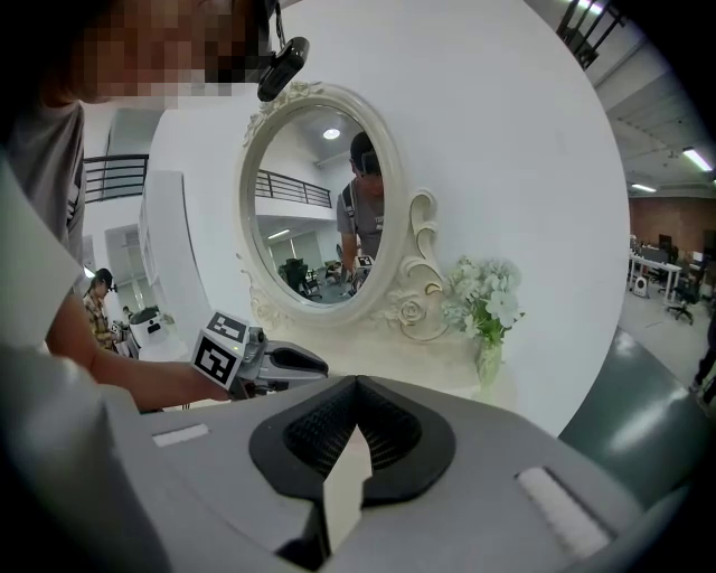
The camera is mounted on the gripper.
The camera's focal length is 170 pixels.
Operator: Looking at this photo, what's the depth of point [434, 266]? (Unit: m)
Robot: 0.306 metres
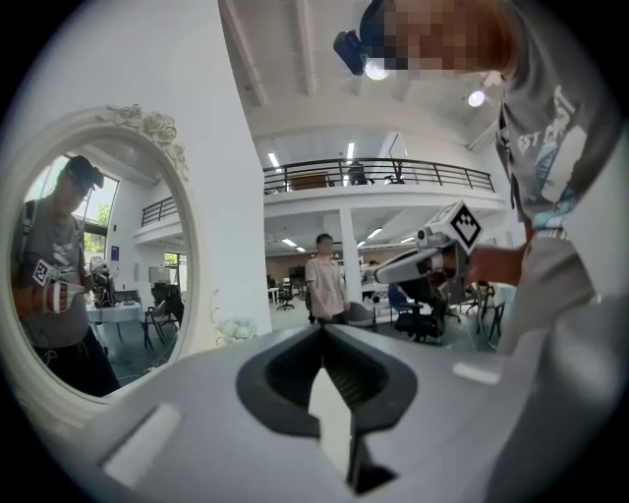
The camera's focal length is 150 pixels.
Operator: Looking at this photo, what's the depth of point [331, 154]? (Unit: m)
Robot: 4.230 metres
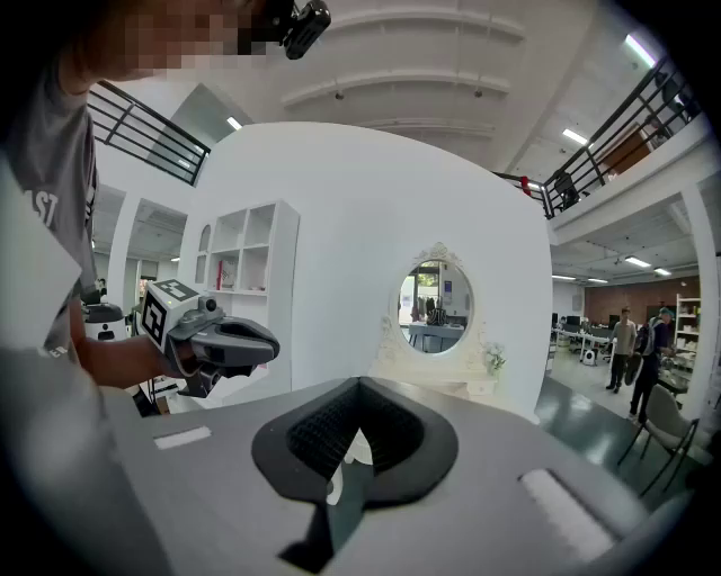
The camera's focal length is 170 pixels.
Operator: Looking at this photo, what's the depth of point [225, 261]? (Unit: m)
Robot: 1.234 metres
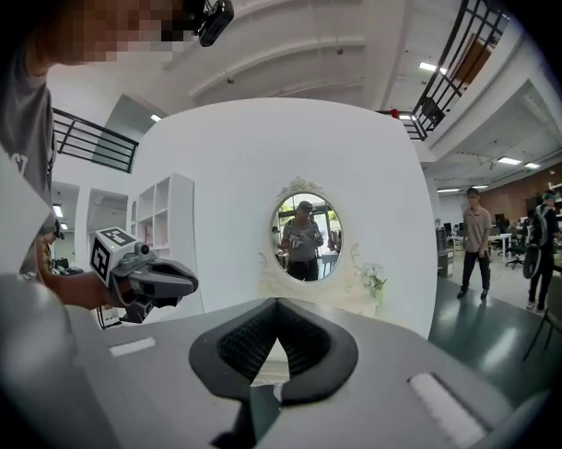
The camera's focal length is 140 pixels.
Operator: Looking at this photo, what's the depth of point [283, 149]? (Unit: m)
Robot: 0.950 metres
